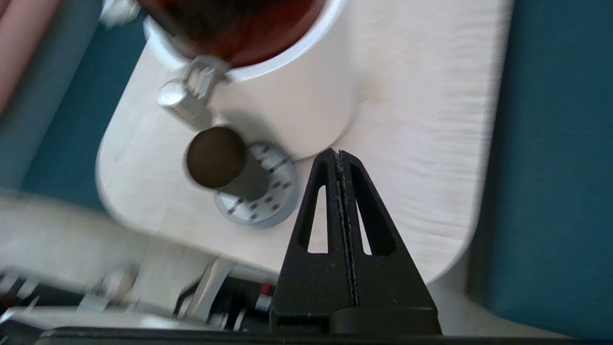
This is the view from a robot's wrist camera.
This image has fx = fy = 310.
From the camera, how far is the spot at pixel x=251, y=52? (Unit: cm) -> 27.1
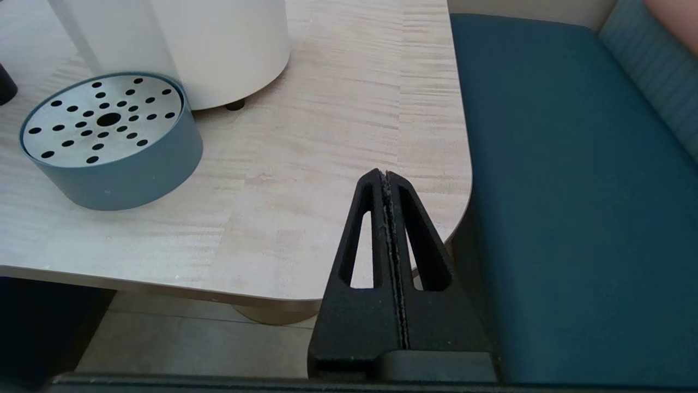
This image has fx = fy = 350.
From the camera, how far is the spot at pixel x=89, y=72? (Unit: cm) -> 40.0
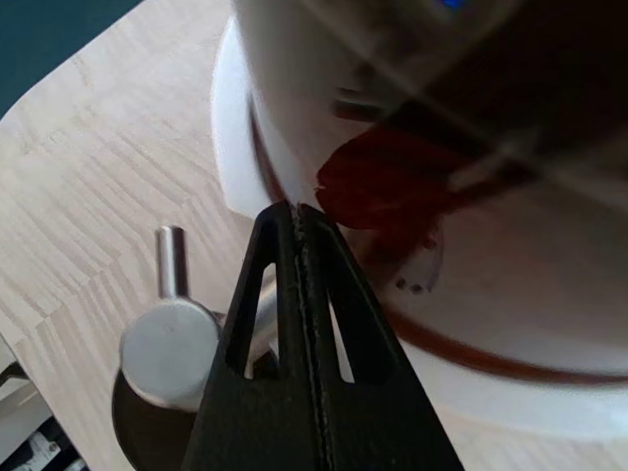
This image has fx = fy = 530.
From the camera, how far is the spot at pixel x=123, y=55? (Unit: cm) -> 45.9
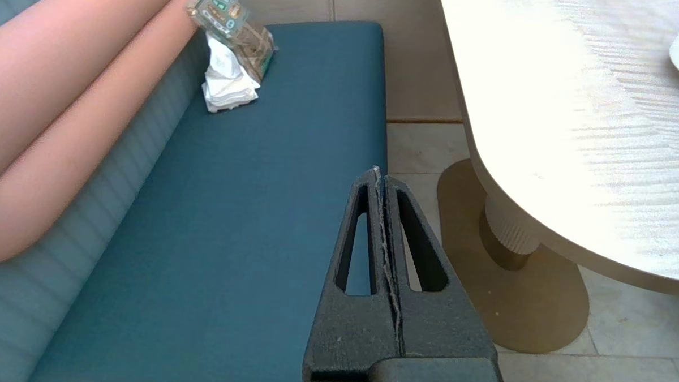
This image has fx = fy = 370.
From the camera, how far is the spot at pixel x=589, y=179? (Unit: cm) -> 33.8
